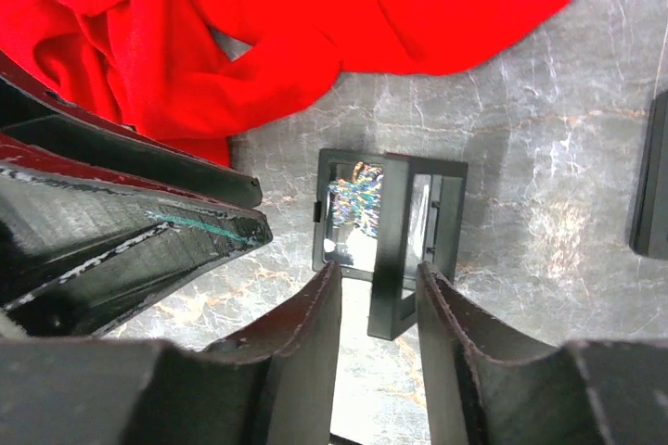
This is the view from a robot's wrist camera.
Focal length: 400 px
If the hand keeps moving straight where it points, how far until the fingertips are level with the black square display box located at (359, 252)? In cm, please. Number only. 4.4
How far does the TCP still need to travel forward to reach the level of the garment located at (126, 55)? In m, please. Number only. 0.116
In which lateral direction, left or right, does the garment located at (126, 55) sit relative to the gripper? left
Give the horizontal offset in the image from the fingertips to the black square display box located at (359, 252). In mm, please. 11 to the left
